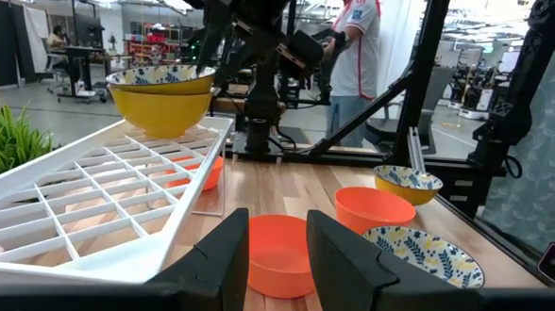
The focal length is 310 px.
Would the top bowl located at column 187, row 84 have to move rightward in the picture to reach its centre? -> yes
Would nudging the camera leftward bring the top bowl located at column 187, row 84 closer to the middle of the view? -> yes
